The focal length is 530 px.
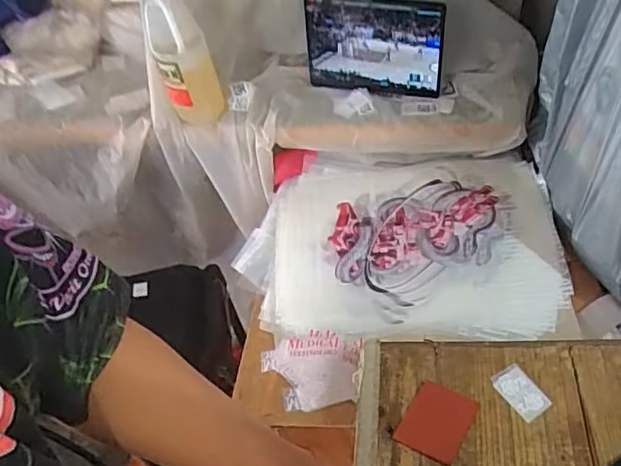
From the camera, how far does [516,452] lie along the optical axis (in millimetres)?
588

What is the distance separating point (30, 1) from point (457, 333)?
111.5cm

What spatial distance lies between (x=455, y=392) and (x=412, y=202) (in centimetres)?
47.2

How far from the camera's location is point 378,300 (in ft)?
2.883

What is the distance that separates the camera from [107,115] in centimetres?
114.6

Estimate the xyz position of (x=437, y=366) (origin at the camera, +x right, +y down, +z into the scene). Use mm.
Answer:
(177, 186, 697)

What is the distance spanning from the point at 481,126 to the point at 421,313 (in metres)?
0.408

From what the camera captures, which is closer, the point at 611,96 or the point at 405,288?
the point at 611,96

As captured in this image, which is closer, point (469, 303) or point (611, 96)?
point (611, 96)

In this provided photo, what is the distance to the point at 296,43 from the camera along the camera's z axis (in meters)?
1.151

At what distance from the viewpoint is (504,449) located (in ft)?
1.949

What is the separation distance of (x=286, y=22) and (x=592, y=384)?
887 mm

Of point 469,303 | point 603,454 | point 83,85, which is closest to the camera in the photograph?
point 603,454

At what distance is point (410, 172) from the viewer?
1.110 meters

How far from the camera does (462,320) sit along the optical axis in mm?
826

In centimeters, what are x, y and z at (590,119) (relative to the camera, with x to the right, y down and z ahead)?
(45.0, -18.2, 81.2)

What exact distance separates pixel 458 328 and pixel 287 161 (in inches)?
21.38

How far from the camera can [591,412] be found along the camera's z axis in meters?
0.600

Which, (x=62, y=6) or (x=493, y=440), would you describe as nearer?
(x=493, y=440)

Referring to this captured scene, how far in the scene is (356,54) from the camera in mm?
1093

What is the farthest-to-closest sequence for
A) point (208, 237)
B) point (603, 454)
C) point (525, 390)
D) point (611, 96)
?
point (208, 237) → point (611, 96) → point (525, 390) → point (603, 454)

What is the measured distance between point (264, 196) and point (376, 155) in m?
0.249

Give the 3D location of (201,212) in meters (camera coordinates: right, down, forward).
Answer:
(-0.232, -0.035, 1.302)
